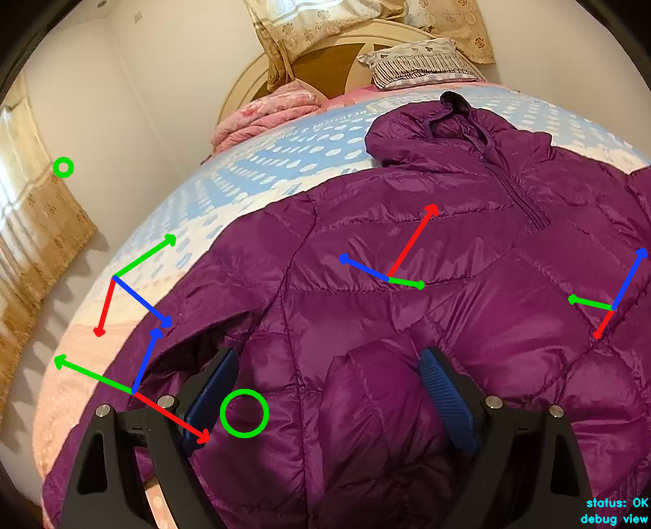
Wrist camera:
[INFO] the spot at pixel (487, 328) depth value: 9.3 cm.
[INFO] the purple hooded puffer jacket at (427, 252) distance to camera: 13.9 cm.
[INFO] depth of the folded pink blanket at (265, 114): 98.5 cm.
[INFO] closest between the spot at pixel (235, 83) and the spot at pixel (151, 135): The spot at pixel (235, 83).
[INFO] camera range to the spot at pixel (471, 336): 9.4 cm.
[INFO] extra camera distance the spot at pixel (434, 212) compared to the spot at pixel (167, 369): 3.9 cm.
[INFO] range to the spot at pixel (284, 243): 18.0 cm.
